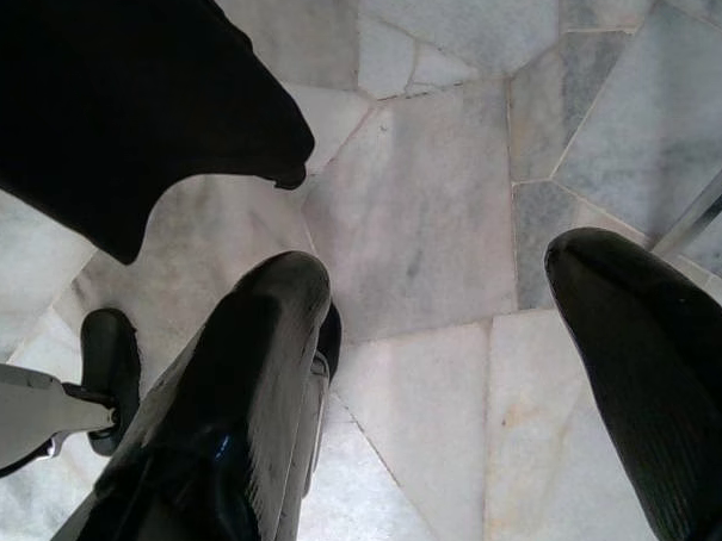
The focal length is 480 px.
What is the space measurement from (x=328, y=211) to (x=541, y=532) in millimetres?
512

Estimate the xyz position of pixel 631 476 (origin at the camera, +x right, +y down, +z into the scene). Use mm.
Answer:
(44, 34, 78)

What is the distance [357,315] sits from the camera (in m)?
0.643

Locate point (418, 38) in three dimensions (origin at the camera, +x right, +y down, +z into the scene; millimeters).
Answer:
(78, -316, 650)

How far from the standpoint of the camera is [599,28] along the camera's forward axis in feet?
2.110

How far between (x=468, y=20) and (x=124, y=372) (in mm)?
652

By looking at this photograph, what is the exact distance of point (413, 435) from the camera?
2.104 feet

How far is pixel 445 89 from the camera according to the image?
0.647 metres

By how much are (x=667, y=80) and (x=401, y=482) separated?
0.646 meters

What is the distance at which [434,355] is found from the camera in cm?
64.0

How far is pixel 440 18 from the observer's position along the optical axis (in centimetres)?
65.0

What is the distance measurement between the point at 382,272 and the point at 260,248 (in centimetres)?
16.5

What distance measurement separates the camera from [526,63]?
0.645 metres

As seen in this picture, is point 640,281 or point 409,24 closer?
point 640,281

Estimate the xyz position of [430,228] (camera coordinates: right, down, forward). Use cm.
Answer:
(9.2, -5.7, 64.1)

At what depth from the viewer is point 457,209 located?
0.641m

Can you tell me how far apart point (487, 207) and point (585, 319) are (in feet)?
1.884

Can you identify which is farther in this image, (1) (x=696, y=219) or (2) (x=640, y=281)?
(1) (x=696, y=219)

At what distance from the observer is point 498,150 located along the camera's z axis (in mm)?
642

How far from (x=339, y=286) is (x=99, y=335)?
0.317 m
